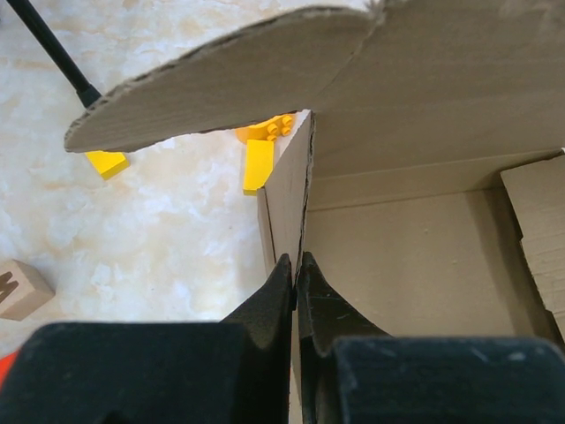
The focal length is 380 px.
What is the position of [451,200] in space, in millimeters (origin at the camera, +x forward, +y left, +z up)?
(322, -146, 10)

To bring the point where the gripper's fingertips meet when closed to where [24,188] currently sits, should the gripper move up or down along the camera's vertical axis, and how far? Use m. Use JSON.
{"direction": "up", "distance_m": 0.039}

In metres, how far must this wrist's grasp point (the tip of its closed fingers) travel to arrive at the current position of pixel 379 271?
0.175

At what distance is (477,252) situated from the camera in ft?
1.017

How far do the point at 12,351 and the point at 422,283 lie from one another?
1.029 ft

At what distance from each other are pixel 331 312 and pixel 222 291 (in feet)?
0.762

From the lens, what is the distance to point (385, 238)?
1.026 ft

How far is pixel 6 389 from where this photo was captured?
0.032 m

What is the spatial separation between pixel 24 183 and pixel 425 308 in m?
0.350

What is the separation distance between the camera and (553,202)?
0.283 meters

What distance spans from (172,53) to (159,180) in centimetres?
14.4

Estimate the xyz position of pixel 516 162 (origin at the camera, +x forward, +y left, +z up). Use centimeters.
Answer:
(28.7, -18.1, 3.9)

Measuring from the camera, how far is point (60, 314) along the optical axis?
295 mm

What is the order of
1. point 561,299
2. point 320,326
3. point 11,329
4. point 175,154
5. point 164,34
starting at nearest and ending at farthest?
1. point 320,326
2. point 561,299
3. point 11,329
4. point 175,154
5. point 164,34

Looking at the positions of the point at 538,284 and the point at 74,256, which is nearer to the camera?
the point at 538,284

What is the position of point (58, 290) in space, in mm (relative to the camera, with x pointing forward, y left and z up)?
(301, 174, -61)

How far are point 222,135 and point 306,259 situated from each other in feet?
0.830

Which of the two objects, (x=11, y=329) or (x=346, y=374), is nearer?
(x=346, y=374)

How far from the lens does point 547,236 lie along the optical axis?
0.917ft

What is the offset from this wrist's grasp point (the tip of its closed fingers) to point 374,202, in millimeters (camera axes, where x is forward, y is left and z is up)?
(171, -72, 27)

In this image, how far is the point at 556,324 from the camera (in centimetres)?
28.6

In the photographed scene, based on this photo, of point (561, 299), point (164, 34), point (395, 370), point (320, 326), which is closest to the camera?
point (395, 370)

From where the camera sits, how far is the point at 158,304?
30.2 centimetres

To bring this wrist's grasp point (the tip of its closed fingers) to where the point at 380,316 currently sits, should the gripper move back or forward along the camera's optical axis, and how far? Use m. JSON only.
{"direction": "forward", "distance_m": 0.147}

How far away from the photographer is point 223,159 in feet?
1.153

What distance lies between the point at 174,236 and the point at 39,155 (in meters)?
0.143
